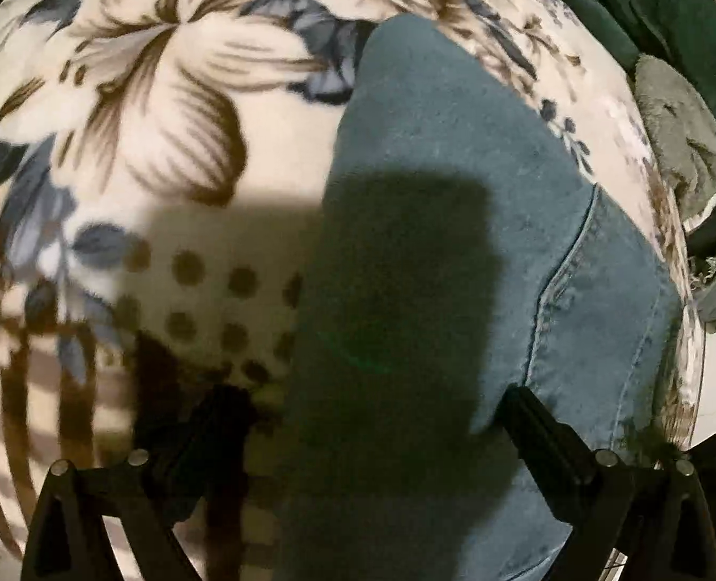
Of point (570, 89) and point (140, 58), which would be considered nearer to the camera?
point (140, 58)

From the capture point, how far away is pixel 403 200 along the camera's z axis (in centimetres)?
10.7

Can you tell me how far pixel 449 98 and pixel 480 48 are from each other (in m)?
0.117

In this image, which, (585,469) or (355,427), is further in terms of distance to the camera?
(355,427)

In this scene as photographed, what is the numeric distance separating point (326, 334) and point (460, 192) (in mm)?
71

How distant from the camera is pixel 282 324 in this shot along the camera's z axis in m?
0.109

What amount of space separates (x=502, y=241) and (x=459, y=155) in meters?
0.038

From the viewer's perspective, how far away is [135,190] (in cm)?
9.2

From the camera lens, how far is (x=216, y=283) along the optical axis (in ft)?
0.332

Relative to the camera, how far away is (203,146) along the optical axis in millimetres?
102

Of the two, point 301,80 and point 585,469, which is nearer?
point 585,469

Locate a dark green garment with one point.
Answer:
(674, 7)

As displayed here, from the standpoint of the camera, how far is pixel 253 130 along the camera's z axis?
111 millimetres

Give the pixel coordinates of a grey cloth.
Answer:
(680, 129)

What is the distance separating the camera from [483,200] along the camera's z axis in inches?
4.67

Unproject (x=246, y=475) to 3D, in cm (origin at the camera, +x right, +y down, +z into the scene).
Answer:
(-4.0, 6.6, 9.8)

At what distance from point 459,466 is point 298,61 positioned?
184mm

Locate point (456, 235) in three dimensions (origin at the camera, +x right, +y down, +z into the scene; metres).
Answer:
(0.035, -0.020, 0.113)

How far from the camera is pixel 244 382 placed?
0.102 metres
